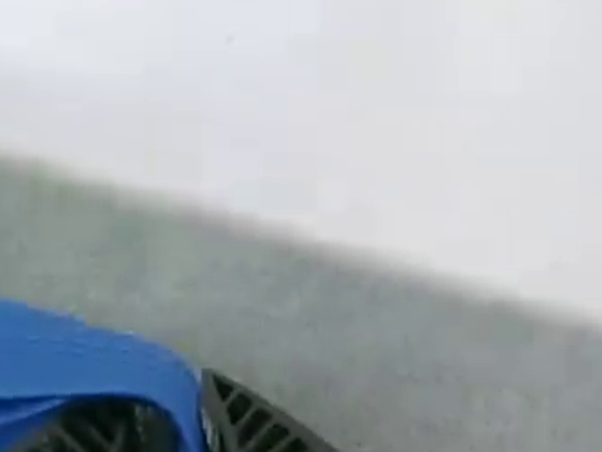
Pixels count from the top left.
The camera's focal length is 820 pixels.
Input: Compute the depth of point <225, 13> in camera coordinates.
A: 24.4 cm
B: 59.3 cm
C: 38.0 cm
D: 92.6 cm
Output: C
Input: Compute the depth of point <572, 353> in camera coordinates.
A: 180.5 cm
B: 27.8 cm
C: 96.8 cm
D: 51.9 cm
Output: D
Input: Compute the depth of point <220, 186> in camera coordinates.
A: 47.1 cm
B: 90.1 cm
Output: A
Input: Compute the depth of point <555, 178> in camera coordinates.
A: 28.5 cm
B: 46.6 cm
Output: B
Input: Compute the depth of point <524, 8> in camera coordinates.
A: 8.4 cm
B: 17.8 cm
C: 37.9 cm
Output: C
Input: Compute the depth of point <180, 275> in camera coordinates.
A: 43.6 cm
B: 19.7 cm
C: 29.3 cm
Output: A
Input: Could you work out the distance between point <441, 291> and point <572, 353>?
A: 9.1 cm
B: 16.1 cm
C: 5.2 cm
D: 28.5 cm
Output: A
Input: What depth would a depth sensor at the camera report for point <441, 291>?
A: 124.8 cm
B: 195.8 cm
C: 50.7 cm
D: 79.5 cm
Output: C
